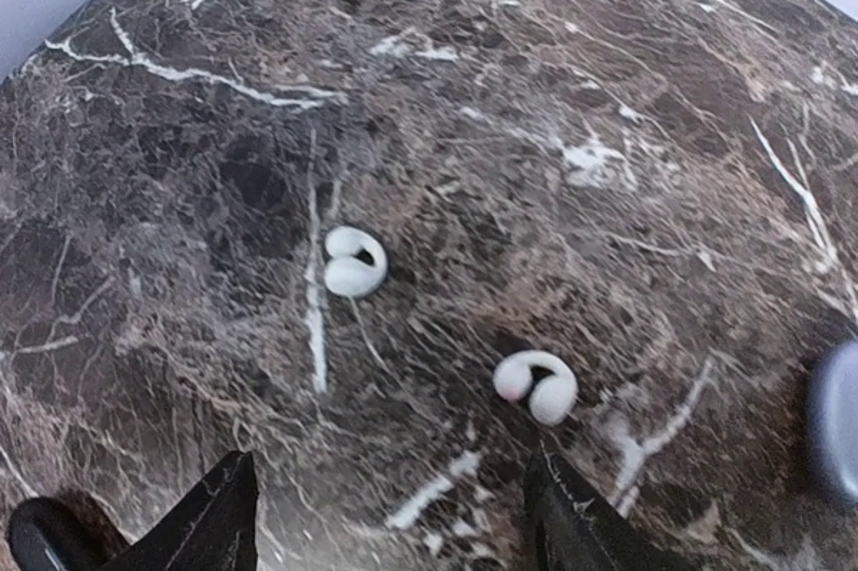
<question>Would you say the white earbud at 553,398 is less than 20 centimetres from the gripper's fingertips?
[1] Yes [2] No</question>
<answer>1</answer>
